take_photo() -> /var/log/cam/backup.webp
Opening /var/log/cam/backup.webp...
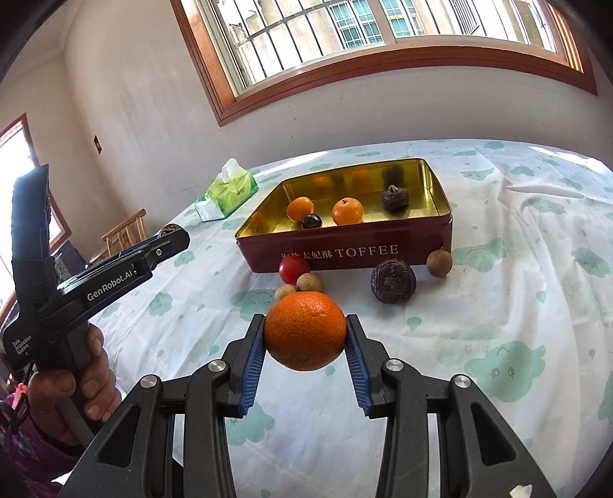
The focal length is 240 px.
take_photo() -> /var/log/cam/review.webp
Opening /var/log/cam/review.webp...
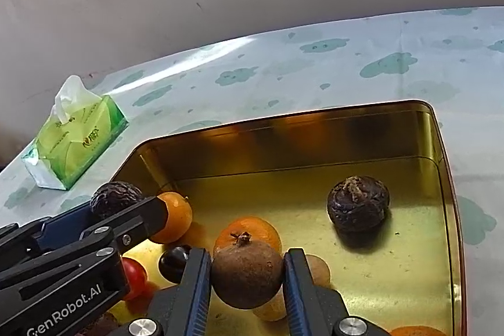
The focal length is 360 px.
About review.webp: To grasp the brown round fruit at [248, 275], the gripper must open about 0.9 in.
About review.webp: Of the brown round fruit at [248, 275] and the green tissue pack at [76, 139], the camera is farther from the green tissue pack.
